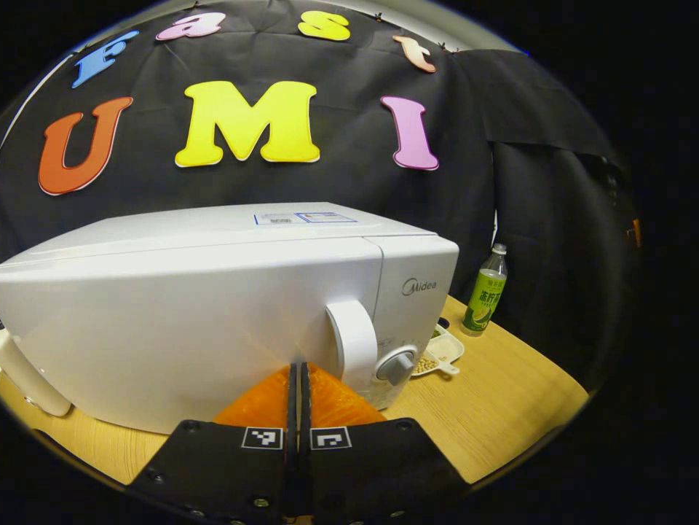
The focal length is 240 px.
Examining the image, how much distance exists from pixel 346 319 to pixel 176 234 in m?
0.117

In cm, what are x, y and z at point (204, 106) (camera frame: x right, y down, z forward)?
(-29.4, -40.5, 32.9)

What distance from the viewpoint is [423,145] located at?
0.597 m

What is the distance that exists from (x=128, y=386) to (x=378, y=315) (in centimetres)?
18.2

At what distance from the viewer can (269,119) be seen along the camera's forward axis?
0.421 metres

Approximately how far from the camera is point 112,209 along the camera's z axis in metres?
0.278

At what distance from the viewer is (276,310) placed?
0.107 meters

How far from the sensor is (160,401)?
0.303ft

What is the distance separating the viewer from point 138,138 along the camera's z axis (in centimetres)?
26.6

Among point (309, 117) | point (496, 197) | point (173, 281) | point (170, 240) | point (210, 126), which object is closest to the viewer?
point (173, 281)

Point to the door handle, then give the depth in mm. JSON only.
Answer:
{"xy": [353, 343], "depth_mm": 111}

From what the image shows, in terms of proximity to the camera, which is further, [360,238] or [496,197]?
[496,197]

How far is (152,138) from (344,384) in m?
0.582

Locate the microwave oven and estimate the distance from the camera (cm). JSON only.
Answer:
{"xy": [219, 305], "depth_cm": 9.3}

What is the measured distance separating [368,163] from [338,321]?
1.811 ft

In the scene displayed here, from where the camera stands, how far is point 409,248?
134 mm

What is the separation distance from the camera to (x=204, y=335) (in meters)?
0.094

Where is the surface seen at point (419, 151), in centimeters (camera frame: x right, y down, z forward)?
(22.2, -36.7, 59.7)

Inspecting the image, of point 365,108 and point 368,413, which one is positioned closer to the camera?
point 368,413

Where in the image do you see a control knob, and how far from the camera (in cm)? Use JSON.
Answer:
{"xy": [397, 364], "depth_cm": 15.7}
